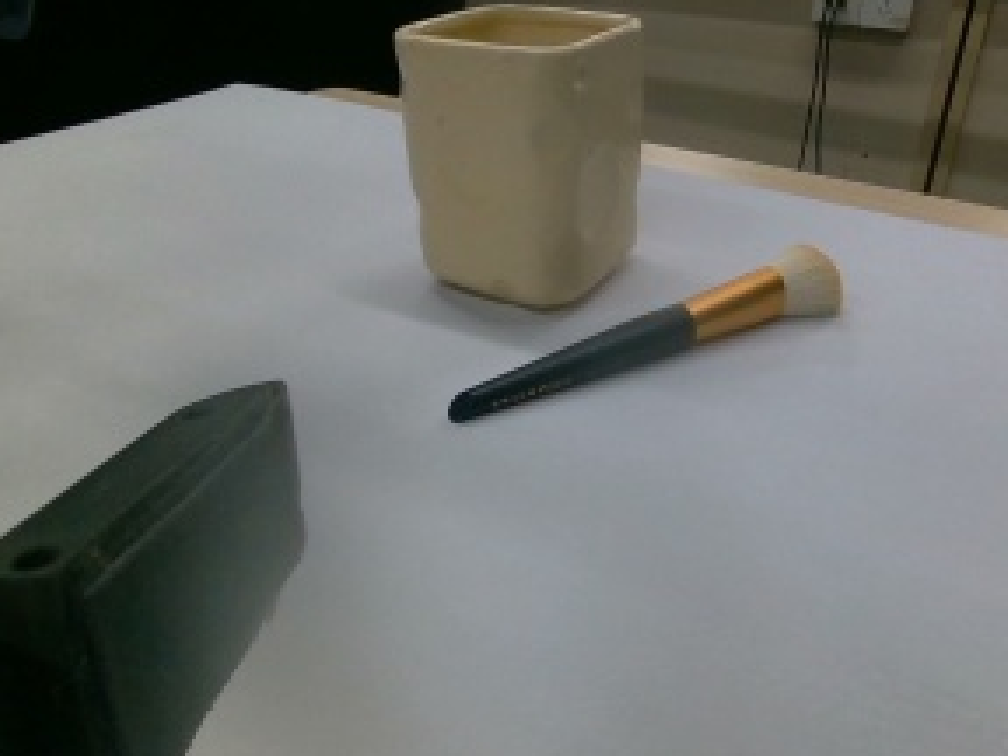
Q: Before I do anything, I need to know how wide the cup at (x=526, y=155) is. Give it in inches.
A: About 3.7 inches across.
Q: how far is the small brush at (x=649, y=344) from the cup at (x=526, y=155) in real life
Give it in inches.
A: Around 3.3 inches.
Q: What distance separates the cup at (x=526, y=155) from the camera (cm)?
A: Roughly 28.3 centimeters.
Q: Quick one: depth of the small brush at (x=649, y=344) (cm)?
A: It's 28.9 centimeters away.
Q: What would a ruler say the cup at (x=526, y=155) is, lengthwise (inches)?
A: About 5.4 inches.
